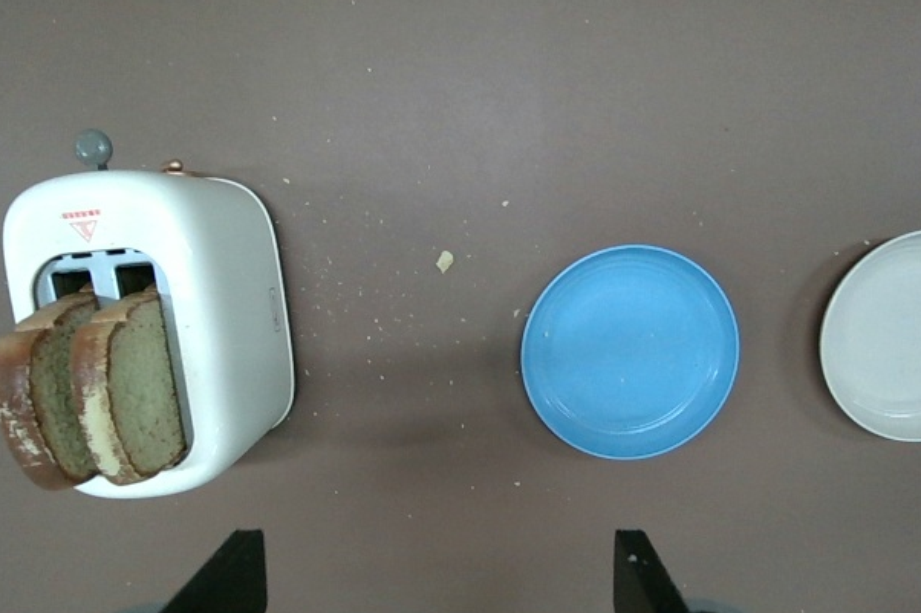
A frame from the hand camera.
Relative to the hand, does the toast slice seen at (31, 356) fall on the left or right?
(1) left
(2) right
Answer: 1
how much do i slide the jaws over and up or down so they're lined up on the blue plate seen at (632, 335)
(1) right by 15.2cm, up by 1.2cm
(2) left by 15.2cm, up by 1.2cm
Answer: 1
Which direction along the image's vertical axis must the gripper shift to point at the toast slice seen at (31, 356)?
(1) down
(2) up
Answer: 2
